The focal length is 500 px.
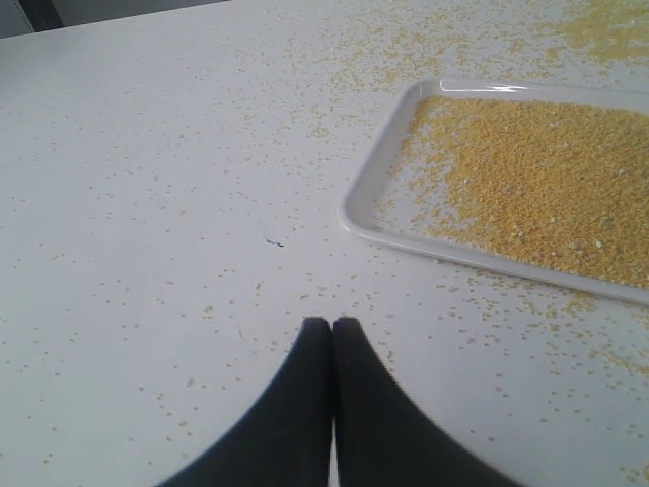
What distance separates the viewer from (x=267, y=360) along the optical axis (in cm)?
26.5

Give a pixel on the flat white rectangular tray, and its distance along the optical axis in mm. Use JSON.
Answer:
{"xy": [365, 192], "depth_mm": 343}

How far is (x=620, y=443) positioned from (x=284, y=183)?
0.251 meters

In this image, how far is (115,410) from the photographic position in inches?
10.11

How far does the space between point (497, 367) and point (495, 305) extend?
0.120ft

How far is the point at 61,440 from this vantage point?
24.9 centimetres

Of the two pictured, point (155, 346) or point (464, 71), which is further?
point (464, 71)

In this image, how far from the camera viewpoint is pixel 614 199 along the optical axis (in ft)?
0.990

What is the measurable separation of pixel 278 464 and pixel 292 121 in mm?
382

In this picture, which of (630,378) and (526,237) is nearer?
(630,378)

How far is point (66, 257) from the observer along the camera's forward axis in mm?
344

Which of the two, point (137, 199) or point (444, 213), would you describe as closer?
point (444, 213)

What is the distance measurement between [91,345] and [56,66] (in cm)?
42.0

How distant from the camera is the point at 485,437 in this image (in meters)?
0.222

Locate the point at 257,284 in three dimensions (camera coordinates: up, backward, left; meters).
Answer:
(-0.038, -0.302, 0.040)

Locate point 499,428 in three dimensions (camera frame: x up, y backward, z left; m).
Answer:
(-0.092, -0.224, -0.079)

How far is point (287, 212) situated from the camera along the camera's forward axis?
0.344 meters

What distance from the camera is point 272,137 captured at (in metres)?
0.413
